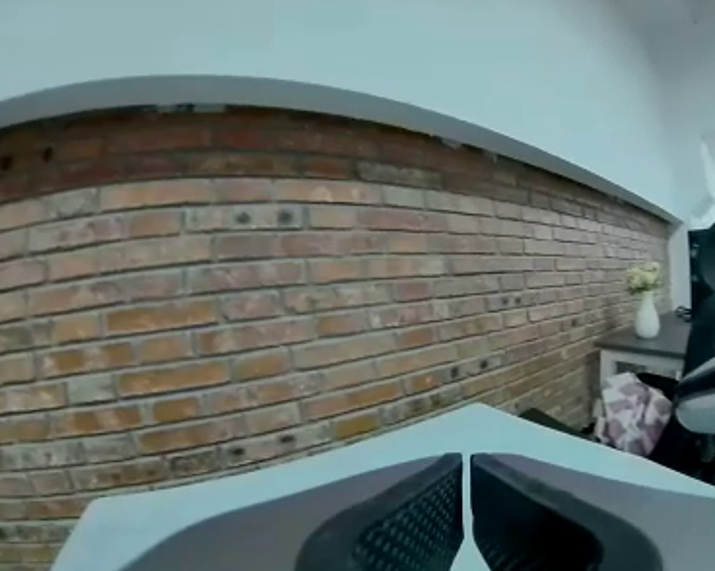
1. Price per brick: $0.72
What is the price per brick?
$0.72
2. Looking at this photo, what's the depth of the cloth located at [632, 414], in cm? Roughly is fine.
56 centimeters
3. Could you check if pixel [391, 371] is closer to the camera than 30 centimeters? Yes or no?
no
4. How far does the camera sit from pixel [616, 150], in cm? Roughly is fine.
88 centimeters
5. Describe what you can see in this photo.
A long brick wall fills most of the view, with a plain pale surface above it and a white surface in front. Two dark gripper fingers show at the bottom edge. On the right, flowers stand on a cabinet, with a patterned cloth and some dark items nearby.
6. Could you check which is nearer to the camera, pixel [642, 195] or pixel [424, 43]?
pixel [424, 43]
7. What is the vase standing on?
A cabinet with a dark top
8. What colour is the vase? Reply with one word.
White
